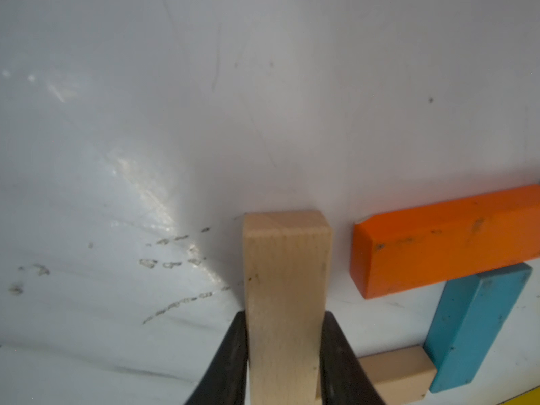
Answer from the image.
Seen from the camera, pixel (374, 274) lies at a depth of 8.4 centimetres.
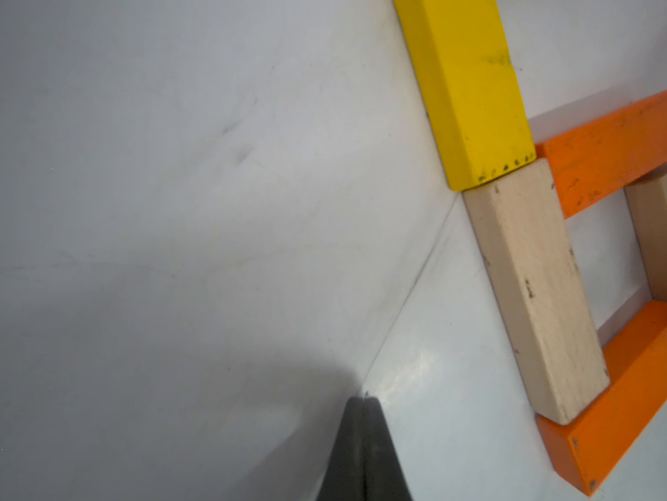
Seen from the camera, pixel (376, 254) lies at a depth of 9.8 centimetres.
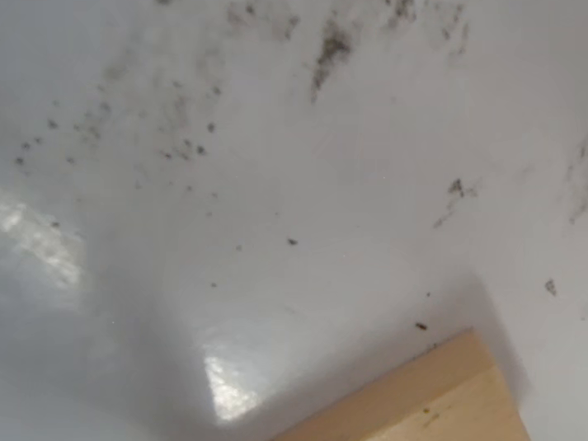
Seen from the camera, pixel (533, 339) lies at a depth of 11.3 centimetres.
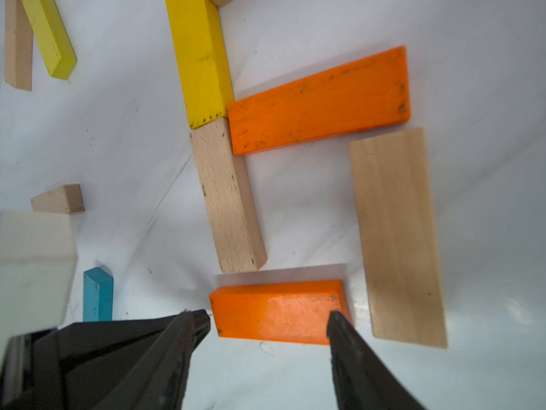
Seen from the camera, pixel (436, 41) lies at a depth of 10.0 centimetres.
